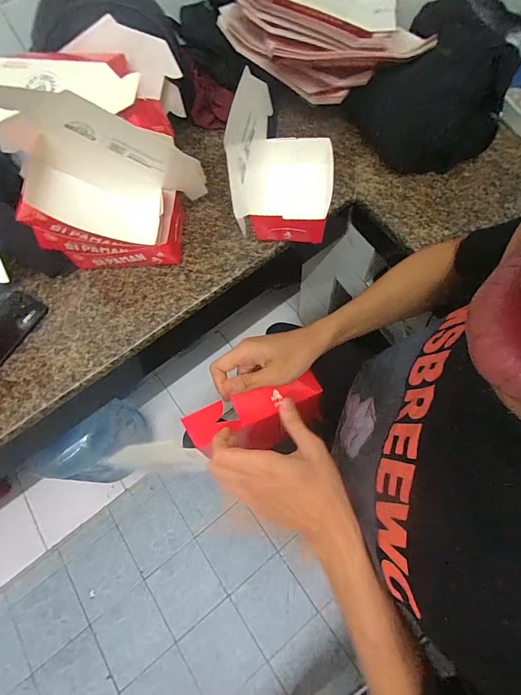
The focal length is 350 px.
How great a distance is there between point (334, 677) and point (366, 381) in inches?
42.27

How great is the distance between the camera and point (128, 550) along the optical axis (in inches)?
47.95

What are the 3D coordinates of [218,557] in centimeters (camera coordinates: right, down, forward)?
(-13.7, 68.2, 116.6)

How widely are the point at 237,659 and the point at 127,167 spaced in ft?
4.443

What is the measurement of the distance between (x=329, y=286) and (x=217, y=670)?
1192 mm

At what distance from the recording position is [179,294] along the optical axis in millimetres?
576

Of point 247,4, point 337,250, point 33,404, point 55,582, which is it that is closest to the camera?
point 33,404

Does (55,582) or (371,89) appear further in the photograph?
(55,582)

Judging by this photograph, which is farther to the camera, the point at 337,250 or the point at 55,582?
the point at 55,582

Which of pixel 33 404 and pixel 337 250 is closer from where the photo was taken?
pixel 33 404

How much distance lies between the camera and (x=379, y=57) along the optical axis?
0.582 meters

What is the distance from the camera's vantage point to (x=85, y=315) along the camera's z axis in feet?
1.891

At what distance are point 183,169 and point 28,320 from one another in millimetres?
351

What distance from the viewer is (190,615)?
113.8 centimetres

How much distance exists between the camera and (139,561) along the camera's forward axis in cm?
120.8

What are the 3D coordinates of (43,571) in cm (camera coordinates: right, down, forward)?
(-72.3, 74.5, 119.5)

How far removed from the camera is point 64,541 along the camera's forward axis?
1.219 metres

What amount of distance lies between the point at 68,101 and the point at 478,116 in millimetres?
610

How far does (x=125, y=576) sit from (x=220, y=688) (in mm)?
432

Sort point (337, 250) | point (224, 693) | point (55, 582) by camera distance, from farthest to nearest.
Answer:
point (55, 582) → point (224, 693) → point (337, 250)

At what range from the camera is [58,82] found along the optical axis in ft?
1.642

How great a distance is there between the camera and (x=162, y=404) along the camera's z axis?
1322mm

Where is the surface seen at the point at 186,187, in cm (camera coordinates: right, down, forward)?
(-12.3, -26.7, 56.8)
